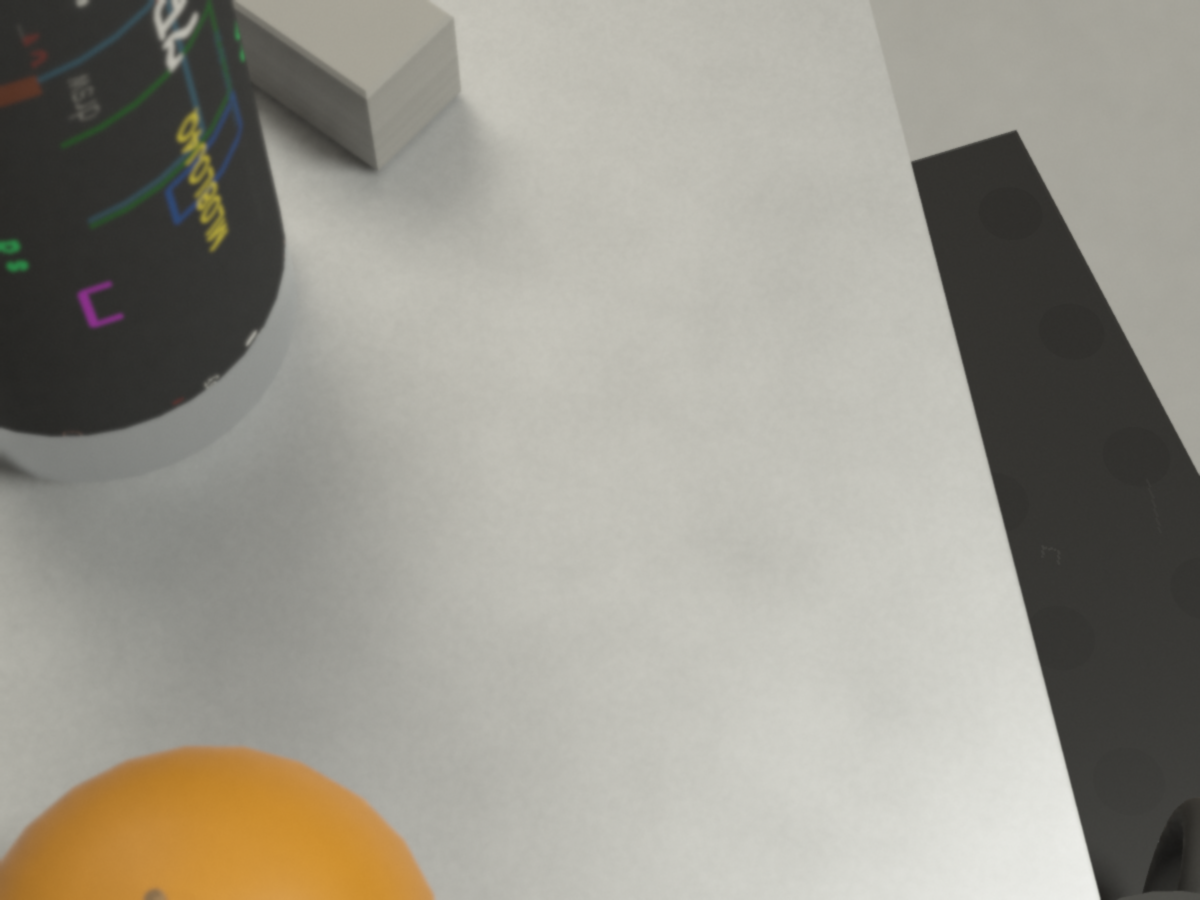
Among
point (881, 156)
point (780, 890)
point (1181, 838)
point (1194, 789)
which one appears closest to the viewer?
point (780, 890)

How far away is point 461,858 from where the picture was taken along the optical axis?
1.095 ft

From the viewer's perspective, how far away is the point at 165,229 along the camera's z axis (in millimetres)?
315

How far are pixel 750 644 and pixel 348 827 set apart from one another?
82 millimetres

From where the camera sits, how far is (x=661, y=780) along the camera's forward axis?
0.339m

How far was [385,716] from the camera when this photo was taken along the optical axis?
13.53 inches

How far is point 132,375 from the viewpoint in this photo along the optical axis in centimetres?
33.8

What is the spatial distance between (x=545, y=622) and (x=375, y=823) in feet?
0.208

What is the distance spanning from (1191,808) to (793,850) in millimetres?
243

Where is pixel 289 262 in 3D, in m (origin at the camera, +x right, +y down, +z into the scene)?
(-0.048, -0.029, 0.369)

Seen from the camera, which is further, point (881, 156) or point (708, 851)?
point (881, 156)

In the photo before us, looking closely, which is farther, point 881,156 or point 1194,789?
point 1194,789

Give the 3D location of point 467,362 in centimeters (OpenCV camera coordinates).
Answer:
(-2.1, -1.4, 37.1)

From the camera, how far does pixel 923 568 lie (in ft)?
1.162

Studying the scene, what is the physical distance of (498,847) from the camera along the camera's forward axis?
33.4cm

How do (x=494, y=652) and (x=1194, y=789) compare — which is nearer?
(x=494, y=652)

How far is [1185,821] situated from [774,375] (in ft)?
0.752

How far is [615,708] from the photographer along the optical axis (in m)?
0.344

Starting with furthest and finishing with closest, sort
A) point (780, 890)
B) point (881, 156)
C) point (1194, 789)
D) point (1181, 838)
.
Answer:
1. point (1194, 789)
2. point (1181, 838)
3. point (881, 156)
4. point (780, 890)

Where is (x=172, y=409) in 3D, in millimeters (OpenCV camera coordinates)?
(-63, -6, 350)

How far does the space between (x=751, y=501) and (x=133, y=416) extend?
93mm

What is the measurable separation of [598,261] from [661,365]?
22 millimetres

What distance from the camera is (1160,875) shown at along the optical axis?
582 millimetres
